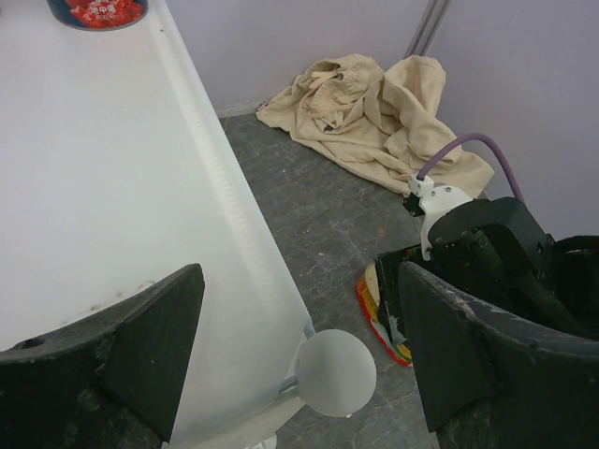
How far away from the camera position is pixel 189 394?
145 millimetres

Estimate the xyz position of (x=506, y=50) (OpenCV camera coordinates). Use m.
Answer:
(0.370, -0.320, 0.664)

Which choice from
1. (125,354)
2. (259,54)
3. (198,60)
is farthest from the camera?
(259,54)

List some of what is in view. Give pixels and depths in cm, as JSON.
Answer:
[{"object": "counter", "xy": [112, 187], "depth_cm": 19.7}]

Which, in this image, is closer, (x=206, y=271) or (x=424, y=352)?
(x=424, y=352)

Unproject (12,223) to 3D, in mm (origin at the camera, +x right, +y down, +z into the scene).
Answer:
(-143, 0, 176)

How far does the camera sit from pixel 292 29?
0.635 m

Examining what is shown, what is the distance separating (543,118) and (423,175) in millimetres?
433

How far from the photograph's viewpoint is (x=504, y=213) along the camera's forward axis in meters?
0.254

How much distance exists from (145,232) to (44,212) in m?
0.052

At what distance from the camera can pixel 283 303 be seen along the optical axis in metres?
0.172

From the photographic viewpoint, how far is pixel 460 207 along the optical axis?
0.964 feet

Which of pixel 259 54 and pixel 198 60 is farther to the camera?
pixel 259 54

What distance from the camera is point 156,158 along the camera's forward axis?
0.213 metres

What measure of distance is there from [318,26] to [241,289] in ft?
2.042

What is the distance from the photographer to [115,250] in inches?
6.93

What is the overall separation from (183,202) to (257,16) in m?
0.505

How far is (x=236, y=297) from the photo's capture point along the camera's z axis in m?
0.171
